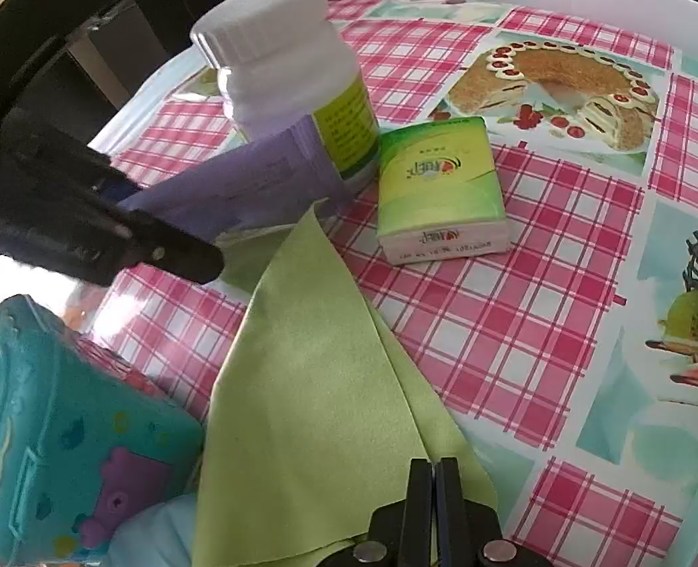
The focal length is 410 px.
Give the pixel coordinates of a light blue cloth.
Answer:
(146, 566)

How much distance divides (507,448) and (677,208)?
0.129 meters

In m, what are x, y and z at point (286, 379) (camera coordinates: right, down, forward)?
(-0.024, 0.035, 0.150)

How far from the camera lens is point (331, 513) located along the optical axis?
0.387 feet

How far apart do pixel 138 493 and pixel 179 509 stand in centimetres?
1.7

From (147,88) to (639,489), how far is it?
0.530 metres

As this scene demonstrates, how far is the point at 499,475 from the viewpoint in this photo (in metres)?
0.109

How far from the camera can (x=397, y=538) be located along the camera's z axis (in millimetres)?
77

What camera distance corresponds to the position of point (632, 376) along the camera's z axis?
109 mm

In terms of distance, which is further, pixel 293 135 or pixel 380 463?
pixel 293 135

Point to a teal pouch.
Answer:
(61,439)

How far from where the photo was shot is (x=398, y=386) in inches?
5.29

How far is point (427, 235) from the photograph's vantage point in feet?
0.469

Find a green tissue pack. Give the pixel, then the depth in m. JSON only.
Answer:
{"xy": [441, 185], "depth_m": 0.147}

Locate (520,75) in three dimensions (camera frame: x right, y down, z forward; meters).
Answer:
(0.092, -0.129, 0.207)

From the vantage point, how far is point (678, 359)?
10.6 cm

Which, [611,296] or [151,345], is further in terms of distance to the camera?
[151,345]

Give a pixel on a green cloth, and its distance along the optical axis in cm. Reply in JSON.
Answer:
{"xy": [314, 386], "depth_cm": 14.4}

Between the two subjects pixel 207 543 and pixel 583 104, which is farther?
pixel 583 104

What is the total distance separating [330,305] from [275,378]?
35 millimetres

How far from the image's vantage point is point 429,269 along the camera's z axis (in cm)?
15.7

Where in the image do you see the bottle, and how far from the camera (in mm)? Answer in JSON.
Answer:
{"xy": [287, 59], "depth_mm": 130}
